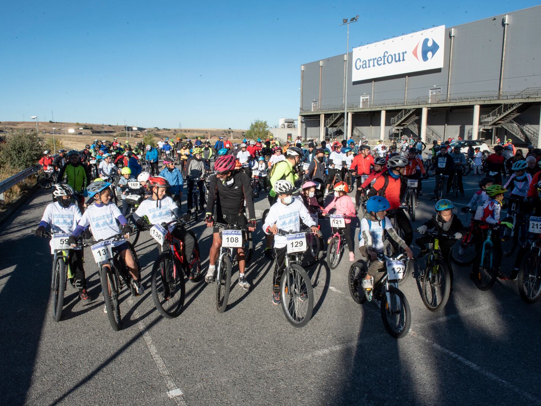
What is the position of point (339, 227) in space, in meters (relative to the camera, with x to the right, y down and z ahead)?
(1.25, 0.46, 7.66)

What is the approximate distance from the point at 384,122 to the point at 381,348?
48382 mm

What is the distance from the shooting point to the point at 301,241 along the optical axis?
208 inches

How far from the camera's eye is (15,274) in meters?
7.12

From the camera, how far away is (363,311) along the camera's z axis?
221 inches

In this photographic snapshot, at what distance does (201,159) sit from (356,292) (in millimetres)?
8194

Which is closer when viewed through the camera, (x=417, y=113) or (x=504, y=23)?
(x=504, y=23)

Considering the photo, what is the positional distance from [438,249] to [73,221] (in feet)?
16.5

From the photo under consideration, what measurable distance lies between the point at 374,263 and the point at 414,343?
983 mm

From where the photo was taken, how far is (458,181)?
50.6 ft

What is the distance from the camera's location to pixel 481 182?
7.91 m

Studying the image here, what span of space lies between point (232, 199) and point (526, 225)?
5632 mm

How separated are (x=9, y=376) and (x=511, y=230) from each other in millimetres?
8446

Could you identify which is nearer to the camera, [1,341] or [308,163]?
[1,341]

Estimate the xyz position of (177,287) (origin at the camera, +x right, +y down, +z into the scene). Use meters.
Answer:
(-1.25, 1.14, 5.63)

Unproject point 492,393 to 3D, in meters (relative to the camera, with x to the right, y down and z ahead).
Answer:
(1.99, 1.71, 3.78)

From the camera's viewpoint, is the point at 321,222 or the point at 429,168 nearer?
the point at 321,222

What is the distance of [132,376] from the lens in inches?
161

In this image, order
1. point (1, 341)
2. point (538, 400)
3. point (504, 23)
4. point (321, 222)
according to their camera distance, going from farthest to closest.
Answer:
1. point (504, 23)
2. point (321, 222)
3. point (1, 341)
4. point (538, 400)

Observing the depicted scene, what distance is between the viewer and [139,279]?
5900 mm

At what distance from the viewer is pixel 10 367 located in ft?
13.9

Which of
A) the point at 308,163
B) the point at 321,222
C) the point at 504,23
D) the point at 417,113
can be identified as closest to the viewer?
the point at 321,222

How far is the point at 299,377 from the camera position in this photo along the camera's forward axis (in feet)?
13.3
